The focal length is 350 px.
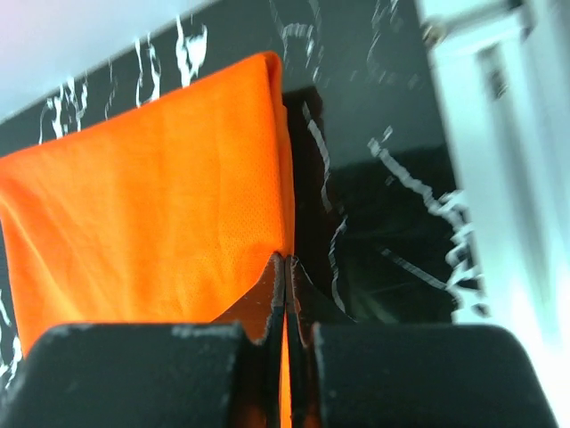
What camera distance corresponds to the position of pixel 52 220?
21.2cm

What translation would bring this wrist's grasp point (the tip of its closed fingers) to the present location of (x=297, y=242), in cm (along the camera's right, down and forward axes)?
(0.6, -0.7, 3.0)

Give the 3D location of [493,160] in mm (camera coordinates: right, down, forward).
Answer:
(84, -24, 142)

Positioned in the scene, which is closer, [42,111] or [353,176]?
[353,176]

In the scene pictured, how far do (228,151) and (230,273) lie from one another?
56mm

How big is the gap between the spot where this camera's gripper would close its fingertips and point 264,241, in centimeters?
1.3

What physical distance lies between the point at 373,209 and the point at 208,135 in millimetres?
86

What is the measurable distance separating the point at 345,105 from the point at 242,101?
0.048 m

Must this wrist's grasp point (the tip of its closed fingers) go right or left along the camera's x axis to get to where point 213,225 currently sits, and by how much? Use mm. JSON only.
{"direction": "left", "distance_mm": 34}

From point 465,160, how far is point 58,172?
8.71 inches

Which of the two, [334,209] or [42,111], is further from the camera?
[42,111]

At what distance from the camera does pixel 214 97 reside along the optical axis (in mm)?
165

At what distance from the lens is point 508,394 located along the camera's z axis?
1.18 inches

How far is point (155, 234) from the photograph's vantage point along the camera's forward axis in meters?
0.182

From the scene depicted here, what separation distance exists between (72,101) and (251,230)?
0.183 metres

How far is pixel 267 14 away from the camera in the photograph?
0.584 feet

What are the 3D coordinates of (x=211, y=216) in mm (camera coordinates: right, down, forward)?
(-37, -1, 167)

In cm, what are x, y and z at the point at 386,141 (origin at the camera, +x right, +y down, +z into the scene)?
(4.4, -3.5, 15.8)

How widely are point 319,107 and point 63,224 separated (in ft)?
0.548

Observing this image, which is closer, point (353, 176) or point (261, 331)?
point (261, 331)

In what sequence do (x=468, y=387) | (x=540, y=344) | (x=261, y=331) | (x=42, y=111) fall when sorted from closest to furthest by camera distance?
(x=468, y=387) → (x=261, y=331) → (x=540, y=344) → (x=42, y=111)

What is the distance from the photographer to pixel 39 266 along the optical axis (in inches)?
8.70

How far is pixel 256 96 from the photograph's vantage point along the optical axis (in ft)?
0.503

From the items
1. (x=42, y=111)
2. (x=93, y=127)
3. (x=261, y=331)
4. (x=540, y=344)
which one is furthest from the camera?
(x=42, y=111)

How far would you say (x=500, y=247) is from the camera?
0.469ft

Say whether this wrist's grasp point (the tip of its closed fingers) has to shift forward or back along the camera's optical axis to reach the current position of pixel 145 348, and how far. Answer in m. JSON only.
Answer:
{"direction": "back", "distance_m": 0.116}

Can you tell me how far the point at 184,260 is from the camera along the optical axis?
0.174 meters
